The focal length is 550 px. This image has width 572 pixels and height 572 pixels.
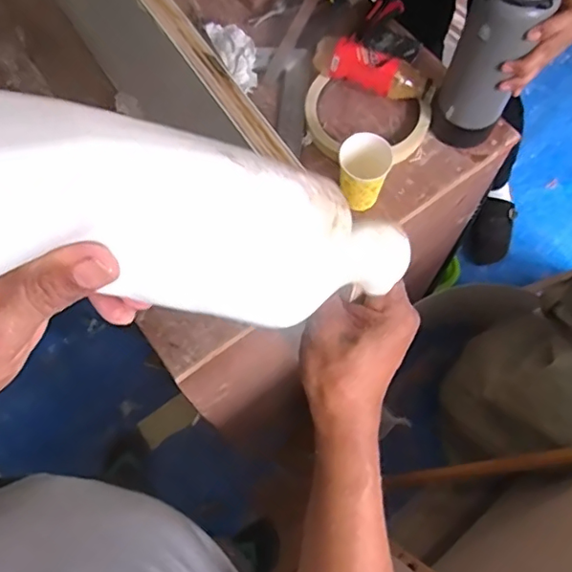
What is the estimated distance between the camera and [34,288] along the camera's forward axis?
0.217m

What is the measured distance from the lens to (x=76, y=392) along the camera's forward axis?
4.908 feet

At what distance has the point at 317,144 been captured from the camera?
0.804 metres

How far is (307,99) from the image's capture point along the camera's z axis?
0.802m

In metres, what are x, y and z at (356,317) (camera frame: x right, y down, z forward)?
(0.046, 0.020, 0.357)

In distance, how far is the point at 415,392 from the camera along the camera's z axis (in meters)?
1.428

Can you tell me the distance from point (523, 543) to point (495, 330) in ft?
1.464

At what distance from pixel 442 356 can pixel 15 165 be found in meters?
1.354

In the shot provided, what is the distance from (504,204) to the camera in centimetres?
153.6

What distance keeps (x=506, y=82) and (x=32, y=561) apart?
2.227ft

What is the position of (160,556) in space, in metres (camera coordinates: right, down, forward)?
(-0.078, 0.167, 0.341)

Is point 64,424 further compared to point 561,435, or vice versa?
point 64,424

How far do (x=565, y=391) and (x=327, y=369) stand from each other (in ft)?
2.414

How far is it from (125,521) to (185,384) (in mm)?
363

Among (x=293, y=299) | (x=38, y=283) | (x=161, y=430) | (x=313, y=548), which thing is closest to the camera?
(x=38, y=283)

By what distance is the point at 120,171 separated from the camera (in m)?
0.173

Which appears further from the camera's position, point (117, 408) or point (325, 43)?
point (117, 408)

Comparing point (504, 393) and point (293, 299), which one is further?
point (504, 393)

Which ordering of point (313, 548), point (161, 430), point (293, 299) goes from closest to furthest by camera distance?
point (293, 299) → point (313, 548) → point (161, 430)

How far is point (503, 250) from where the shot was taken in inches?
61.18

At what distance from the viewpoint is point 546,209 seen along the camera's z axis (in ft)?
5.447

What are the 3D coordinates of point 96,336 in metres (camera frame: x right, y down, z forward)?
(-0.531, 0.140, 1.536)

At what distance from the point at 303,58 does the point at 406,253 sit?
0.639m
